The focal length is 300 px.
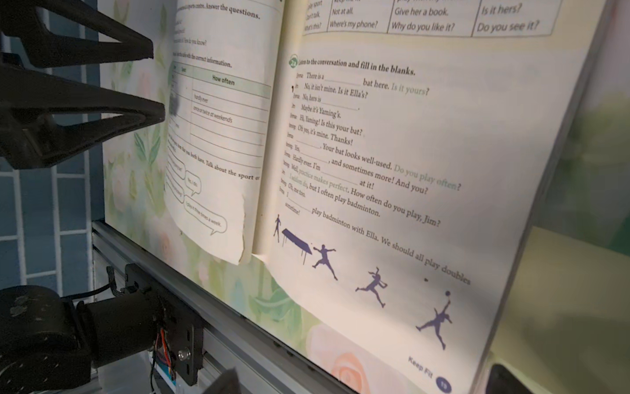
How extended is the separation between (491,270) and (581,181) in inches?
1.79

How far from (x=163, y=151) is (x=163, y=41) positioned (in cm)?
10.7

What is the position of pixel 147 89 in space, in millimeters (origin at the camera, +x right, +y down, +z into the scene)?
(-188, -114, 372)

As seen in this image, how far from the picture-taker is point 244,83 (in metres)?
0.184

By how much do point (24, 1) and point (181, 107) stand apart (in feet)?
0.273

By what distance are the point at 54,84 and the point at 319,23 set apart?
0.155 meters

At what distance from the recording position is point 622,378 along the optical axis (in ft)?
0.287

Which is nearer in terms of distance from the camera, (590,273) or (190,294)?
(590,273)

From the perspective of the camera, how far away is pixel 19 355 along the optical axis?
25.9cm

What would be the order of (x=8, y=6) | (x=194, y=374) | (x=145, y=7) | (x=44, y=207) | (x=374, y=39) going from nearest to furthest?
(x=374, y=39) < (x=8, y=6) < (x=194, y=374) < (x=145, y=7) < (x=44, y=207)

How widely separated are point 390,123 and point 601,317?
11.1 centimetres

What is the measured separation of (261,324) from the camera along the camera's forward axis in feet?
0.785

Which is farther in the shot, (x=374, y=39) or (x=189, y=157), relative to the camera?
(x=189, y=157)

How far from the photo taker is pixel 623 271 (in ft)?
0.286

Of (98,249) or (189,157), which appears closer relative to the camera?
(189,157)

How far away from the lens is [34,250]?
21.04 inches

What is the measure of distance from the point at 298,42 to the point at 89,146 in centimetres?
16.4

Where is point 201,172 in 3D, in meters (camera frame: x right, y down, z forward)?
(-0.075, -0.015, 0.213)

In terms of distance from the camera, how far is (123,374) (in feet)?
1.611

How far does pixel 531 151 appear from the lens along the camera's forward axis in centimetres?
10.3

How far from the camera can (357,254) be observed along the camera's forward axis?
162 mm

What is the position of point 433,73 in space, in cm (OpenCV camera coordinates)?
(5.3, -5.1, 12.7)

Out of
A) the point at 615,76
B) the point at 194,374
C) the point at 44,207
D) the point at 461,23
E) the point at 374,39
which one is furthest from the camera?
the point at 44,207
